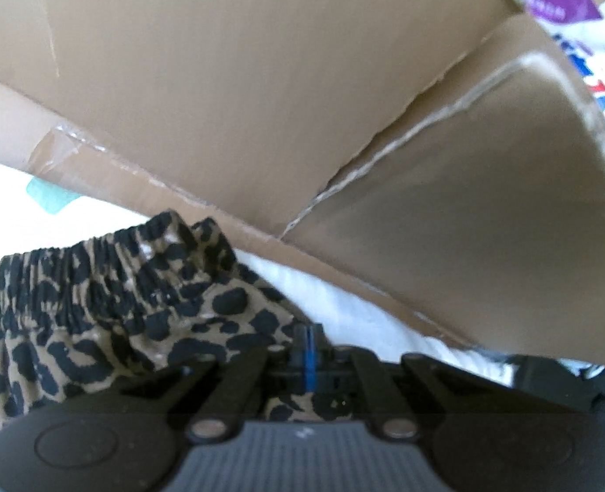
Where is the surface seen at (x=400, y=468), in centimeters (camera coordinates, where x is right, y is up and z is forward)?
(1.7, -3.9, 4.6)

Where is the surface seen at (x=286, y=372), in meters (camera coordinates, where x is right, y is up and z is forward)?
(-0.005, -0.037, 0.091)

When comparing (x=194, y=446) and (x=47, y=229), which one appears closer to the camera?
(x=194, y=446)

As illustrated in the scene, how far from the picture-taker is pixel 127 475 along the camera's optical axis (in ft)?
0.13

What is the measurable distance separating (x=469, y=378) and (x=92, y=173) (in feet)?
0.83

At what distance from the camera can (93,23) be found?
5.80 inches

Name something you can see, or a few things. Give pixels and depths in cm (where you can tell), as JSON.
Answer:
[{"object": "elastic waistband", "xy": [102, 271]}, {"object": "large brown cardboard box", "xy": [263, 91]}, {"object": "teal scrap", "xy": [48, 196], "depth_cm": 18.1}]

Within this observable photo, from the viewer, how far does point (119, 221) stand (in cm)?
19.5

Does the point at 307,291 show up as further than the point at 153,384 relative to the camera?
Yes

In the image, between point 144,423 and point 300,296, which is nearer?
point 144,423

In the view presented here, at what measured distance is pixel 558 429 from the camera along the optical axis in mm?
45

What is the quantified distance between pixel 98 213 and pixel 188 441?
0.639 feet

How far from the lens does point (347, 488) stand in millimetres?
42

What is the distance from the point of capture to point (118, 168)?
8.18 inches

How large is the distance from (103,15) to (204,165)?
0.460ft

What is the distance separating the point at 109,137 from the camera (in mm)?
215

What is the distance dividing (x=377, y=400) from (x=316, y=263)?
182mm

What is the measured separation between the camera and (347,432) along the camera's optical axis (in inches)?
2.23
